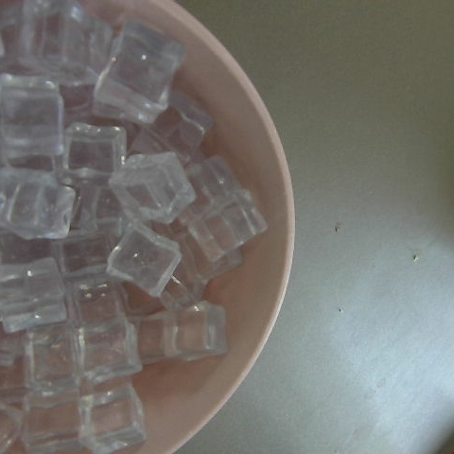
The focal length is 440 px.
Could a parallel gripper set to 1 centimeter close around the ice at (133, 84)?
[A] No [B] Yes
A
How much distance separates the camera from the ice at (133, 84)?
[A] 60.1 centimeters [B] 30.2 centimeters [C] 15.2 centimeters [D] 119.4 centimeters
C
